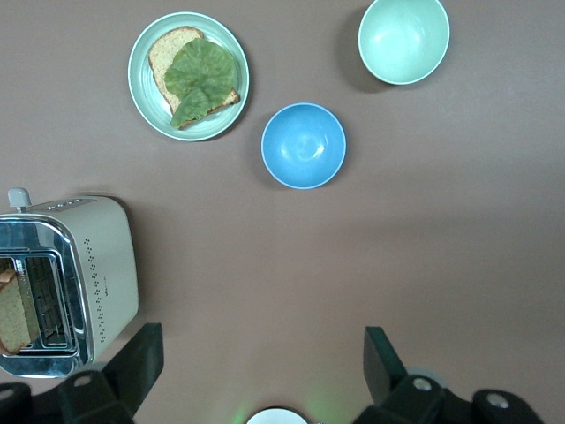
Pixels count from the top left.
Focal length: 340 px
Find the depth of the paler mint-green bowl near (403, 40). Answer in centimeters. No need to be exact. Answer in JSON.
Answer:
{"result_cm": 54}
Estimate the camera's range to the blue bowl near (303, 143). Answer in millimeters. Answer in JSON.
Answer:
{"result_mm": 582}
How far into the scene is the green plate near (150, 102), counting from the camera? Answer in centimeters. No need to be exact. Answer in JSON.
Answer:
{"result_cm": 57}
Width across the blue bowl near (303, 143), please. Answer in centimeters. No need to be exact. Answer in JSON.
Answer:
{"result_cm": 14}
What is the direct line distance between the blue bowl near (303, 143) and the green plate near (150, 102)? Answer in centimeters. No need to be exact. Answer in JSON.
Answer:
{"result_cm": 27}
